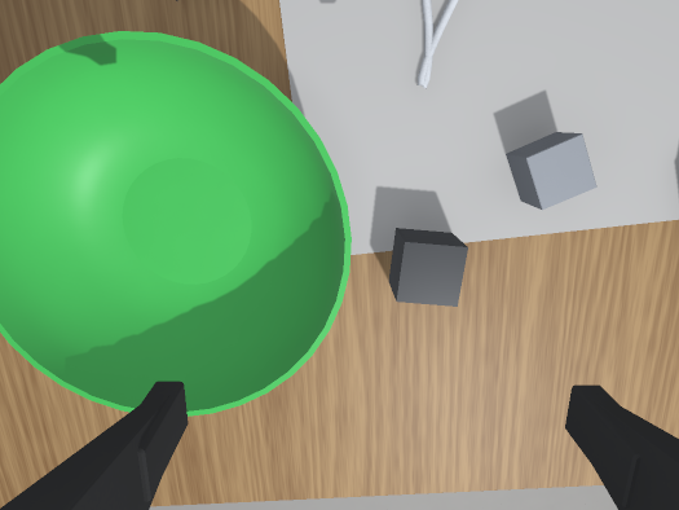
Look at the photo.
The estimated depth of the cube at <551, 170> from the camera is 9.4 inches.
The distance separating the surface at <70, 417> and the block at <427, 267> is roughly 9.8 inches.
The estimated depth of the block at <427, 267> from the camera is 9.7 inches.
